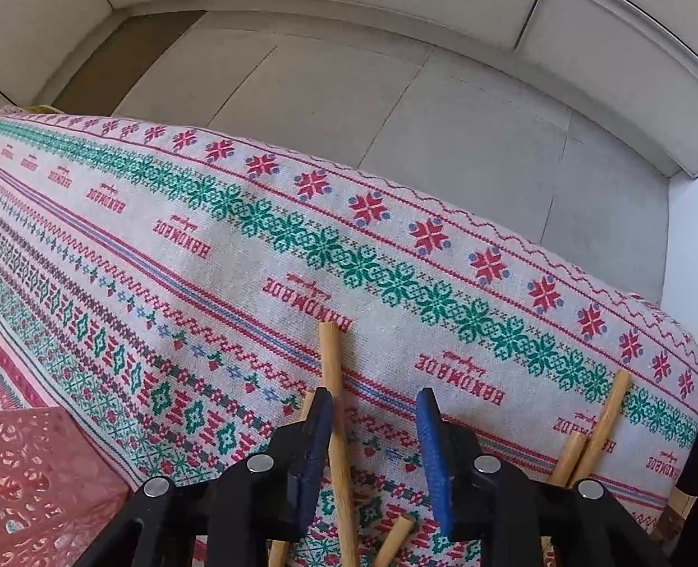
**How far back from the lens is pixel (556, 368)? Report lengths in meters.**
~0.131 meters.

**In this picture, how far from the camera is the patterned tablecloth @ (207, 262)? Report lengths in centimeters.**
~15.0 centimeters.

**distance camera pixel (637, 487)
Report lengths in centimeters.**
~11.2 centimeters.

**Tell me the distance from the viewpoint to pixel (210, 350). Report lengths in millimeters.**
~142 millimeters.

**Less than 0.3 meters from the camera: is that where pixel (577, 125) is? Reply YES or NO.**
NO.

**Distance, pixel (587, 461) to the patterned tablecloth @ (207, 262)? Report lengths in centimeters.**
~20.0 centimeters.

